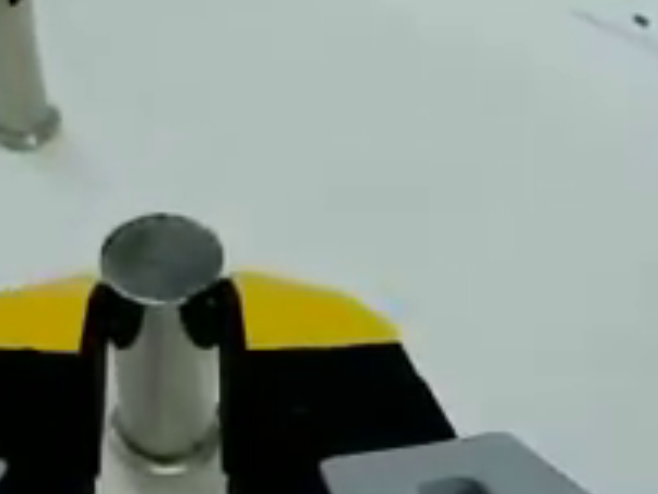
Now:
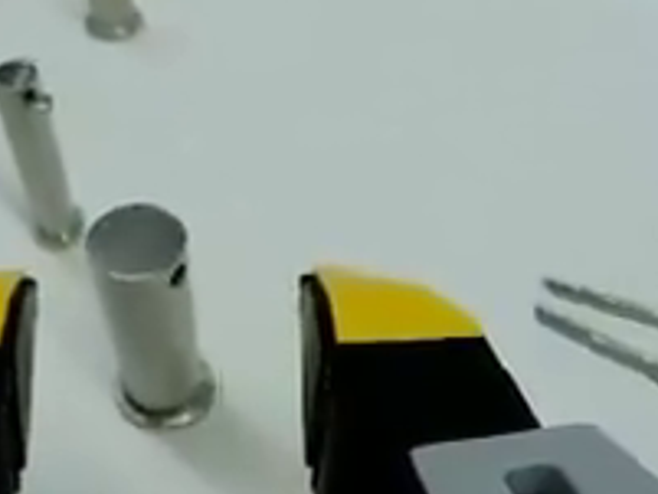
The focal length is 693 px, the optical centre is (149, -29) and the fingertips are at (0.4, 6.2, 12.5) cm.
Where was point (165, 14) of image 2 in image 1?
[90, 108]
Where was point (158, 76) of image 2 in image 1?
[68, 194]
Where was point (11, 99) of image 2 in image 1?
out of view
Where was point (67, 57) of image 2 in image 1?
out of view
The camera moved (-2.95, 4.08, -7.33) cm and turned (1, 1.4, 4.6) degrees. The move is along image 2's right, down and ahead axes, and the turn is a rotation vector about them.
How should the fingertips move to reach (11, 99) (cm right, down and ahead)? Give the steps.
In image 1: out of view, so can't triangulate
Depth by eye ≈ 17.7 cm
Right of the camera ≈ -3.6 cm
Down from the camera ≈ 3.4 cm
Offset = (right, down, depth) - fingertips = (-3.6, 3.4, 17.7) - (0.4, 6.2, 12.5) = (-4.0, -2.8, 5.2) cm
Between the fingers? no
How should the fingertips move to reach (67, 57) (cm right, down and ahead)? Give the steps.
In image 1: out of view, so can't triangulate
Depth by eye ≈ 29.7 cm
Right of the camera = (x - centre x) × depth / focal length = (67 - 149) × 29.7 / 693 = -3.5 cm
Down from the camera = (y - centre y) × depth / focal length = (57 - (-29)) × 29.7 / 693 = 3.7 cm
Offset = (right, down, depth) - fingertips = (-3.5, 3.7, 29.7) - (0.4, 6.2, 12.5) = (-3.9, -2.5, 17.2) cm
Between the fingers? no
